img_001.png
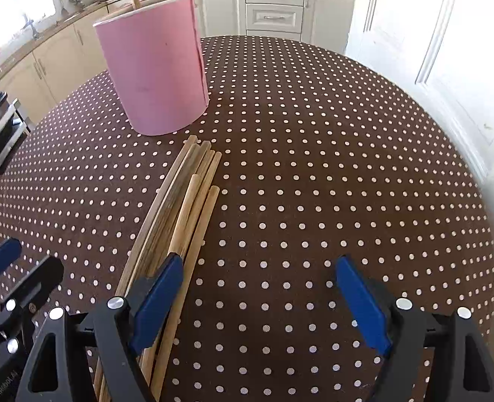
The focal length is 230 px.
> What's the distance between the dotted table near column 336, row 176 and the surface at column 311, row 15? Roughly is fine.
1661mm
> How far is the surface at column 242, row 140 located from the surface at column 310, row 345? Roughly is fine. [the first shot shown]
149mm
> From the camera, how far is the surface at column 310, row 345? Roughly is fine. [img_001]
102mm
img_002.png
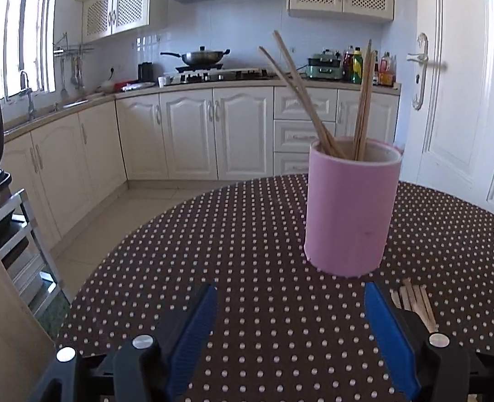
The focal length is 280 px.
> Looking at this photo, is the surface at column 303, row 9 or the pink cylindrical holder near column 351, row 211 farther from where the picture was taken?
the surface at column 303, row 9
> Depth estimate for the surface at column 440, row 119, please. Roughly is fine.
622mm
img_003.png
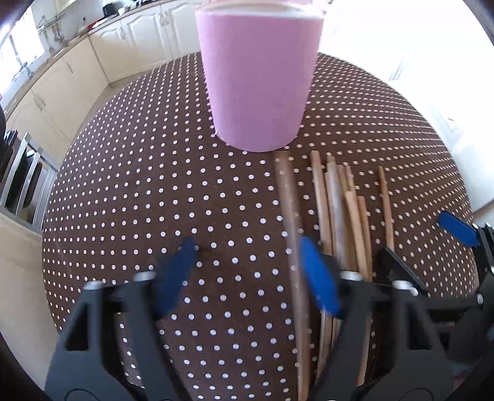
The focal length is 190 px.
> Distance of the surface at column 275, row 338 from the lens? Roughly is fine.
78mm
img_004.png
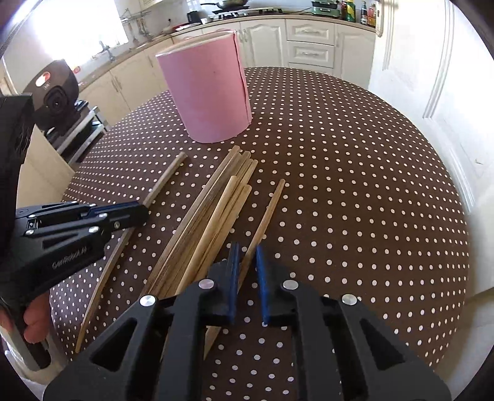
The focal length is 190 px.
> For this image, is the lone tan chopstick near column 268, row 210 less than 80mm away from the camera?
no
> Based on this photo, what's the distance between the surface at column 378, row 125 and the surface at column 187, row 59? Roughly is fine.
224mm
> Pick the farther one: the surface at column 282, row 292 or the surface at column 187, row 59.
the surface at column 187, row 59
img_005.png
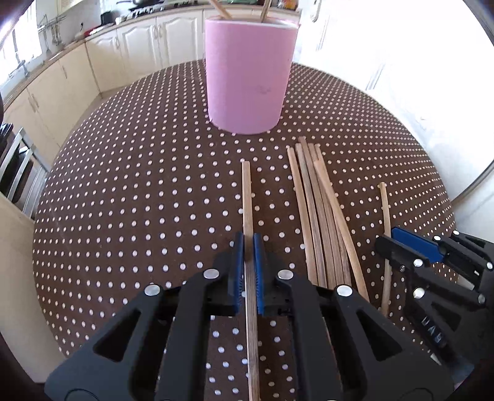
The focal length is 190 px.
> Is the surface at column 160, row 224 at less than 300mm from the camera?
yes
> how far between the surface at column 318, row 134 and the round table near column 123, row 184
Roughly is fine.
175mm
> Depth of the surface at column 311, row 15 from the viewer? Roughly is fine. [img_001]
1184mm
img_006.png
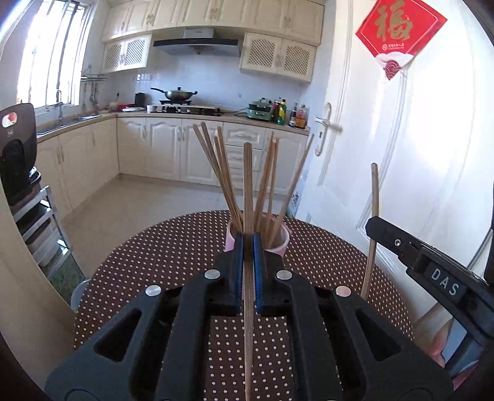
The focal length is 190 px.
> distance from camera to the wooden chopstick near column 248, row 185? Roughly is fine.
149mm
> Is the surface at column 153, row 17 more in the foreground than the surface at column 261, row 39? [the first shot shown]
yes
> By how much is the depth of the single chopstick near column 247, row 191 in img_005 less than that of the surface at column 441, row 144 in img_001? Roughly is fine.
49mm
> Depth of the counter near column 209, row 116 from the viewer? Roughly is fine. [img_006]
1634mm
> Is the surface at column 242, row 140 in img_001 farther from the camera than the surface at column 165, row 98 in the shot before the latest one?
no
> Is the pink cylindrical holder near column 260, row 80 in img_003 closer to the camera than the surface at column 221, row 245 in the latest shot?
yes
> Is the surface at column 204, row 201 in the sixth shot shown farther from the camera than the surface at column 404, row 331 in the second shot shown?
yes
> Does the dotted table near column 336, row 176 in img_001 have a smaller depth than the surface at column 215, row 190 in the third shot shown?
no
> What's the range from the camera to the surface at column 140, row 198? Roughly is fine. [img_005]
119mm
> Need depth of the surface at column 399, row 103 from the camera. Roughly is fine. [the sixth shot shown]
359mm
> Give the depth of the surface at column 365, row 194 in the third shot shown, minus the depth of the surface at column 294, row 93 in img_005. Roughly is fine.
-93mm
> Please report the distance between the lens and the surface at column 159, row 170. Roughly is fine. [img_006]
1855mm
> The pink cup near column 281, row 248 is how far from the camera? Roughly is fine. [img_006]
213mm
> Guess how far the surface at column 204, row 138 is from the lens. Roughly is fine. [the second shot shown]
1914mm
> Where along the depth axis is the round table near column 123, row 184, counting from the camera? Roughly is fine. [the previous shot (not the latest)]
123mm
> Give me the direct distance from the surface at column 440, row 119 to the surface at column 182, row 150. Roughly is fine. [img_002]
1692mm
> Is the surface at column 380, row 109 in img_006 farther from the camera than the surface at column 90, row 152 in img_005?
yes
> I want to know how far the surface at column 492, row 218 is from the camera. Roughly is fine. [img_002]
300mm
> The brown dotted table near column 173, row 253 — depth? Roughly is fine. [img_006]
308mm
